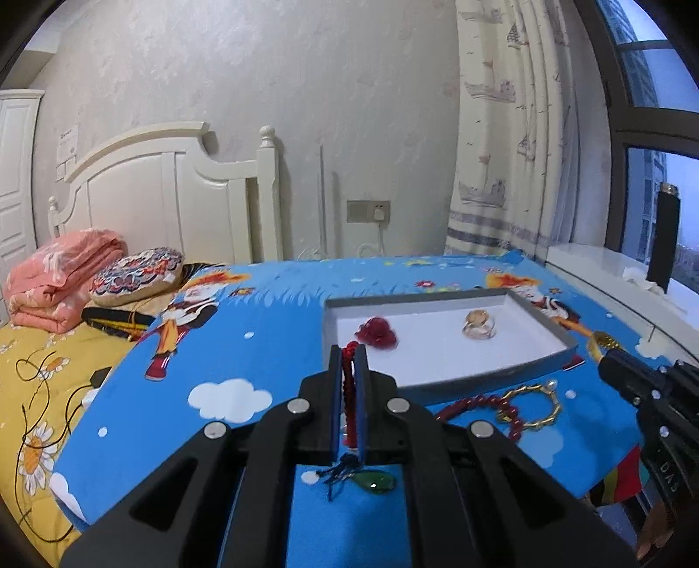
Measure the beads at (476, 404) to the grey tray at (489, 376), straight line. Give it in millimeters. Around 29 mm.
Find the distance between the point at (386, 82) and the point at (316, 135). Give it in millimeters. My estimate is 375 mm.
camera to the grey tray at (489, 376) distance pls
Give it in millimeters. Around 214 mm.
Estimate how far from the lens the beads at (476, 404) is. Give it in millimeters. Depth: 208 mm.
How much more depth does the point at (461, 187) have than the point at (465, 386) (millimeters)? Just about 580 mm.
